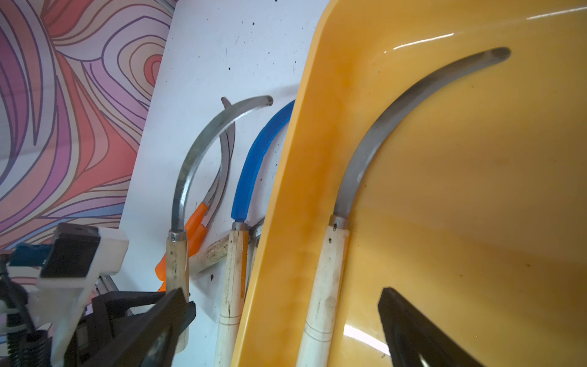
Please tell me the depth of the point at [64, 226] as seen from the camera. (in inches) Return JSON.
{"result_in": 6.1}

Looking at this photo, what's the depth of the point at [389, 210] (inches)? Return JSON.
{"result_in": 6.6}

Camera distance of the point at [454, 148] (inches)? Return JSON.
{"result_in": 5.9}

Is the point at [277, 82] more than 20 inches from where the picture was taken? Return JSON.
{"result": false}

